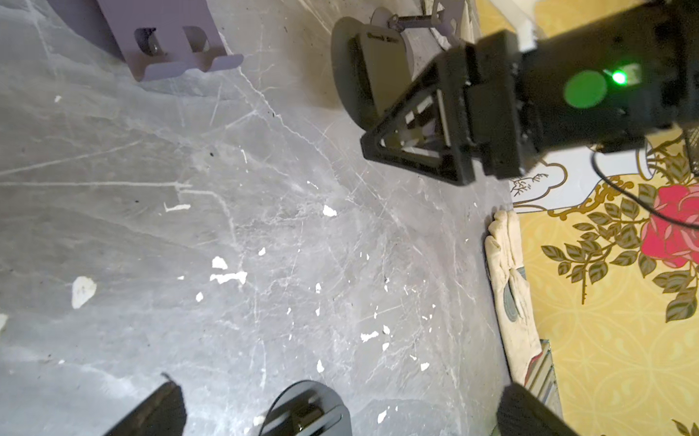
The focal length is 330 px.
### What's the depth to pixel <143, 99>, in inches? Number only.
6.9

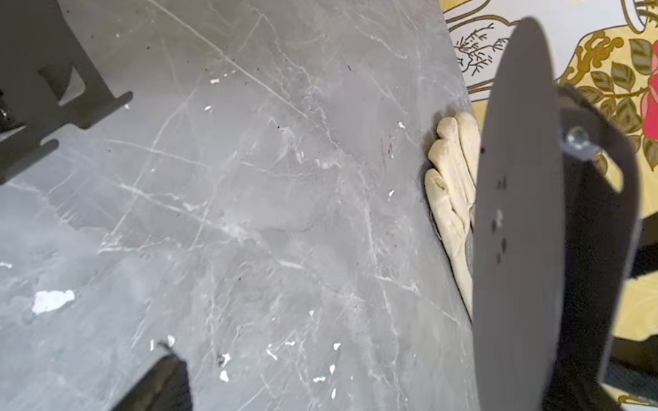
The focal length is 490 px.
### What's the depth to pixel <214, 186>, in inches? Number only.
11.0

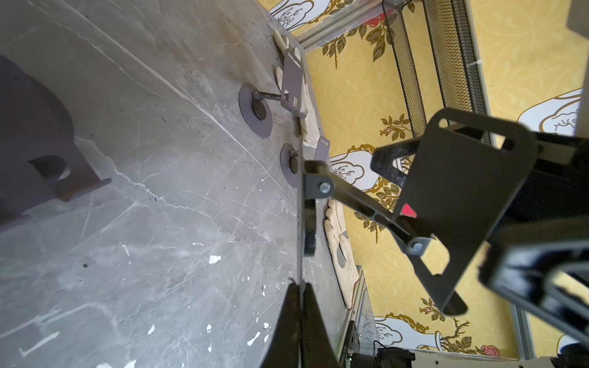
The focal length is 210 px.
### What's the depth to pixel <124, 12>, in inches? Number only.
7.4

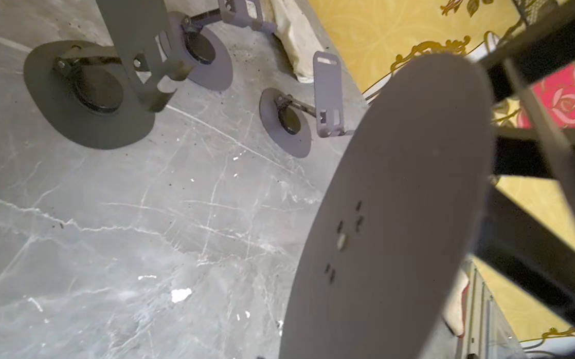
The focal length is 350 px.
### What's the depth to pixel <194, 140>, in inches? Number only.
11.5

